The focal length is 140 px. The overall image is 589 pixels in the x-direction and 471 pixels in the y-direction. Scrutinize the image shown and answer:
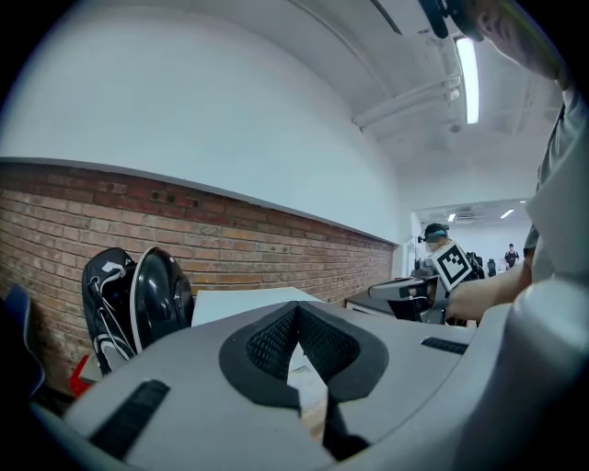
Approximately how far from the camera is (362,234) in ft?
4.499

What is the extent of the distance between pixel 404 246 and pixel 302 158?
2.513 m

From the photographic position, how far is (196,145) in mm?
430

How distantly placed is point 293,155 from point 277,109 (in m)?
0.331

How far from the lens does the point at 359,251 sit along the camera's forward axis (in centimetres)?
142.5

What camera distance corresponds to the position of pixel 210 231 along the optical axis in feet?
1.937

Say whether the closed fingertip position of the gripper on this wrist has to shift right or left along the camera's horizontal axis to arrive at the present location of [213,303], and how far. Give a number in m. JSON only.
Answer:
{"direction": "left", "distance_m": 0.264}

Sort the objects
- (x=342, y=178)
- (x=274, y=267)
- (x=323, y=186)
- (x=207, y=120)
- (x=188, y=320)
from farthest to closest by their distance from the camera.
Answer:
(x=342, y=178) → (x=323, y=186) → (x=274, y=267) → (x=207, y=120) → (x=188, y=320)

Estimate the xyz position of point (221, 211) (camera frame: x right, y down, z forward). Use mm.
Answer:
(-357, -117, 621)

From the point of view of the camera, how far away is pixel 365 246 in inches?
60.31

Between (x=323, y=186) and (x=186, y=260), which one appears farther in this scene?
(x=323, y=186)

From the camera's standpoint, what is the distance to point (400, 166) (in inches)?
89.15

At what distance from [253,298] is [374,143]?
2376mm

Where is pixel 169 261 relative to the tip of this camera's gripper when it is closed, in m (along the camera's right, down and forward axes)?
(-0.345, 0.018, 0.186)

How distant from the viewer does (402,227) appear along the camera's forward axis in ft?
7.237

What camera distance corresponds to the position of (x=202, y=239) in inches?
22.39

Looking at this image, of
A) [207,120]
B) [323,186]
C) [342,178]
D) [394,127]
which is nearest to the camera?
[207,120]

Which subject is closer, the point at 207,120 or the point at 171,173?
the point at 171,173

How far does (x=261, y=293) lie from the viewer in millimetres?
532

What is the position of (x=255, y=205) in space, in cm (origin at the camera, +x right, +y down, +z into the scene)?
(-21.7, -16.1, 73.1)

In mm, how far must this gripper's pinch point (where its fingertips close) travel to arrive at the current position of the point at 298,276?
823

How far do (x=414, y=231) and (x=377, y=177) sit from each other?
1747mm

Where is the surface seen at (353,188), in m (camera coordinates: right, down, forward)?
(0.519, -0.418, 1.145)

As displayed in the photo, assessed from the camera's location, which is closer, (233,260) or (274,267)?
(233,260)

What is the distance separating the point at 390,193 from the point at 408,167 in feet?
3.377

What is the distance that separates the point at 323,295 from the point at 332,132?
4.506 ft

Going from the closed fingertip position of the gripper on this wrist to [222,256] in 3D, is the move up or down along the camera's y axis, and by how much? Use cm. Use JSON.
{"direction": "down", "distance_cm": 4.8}
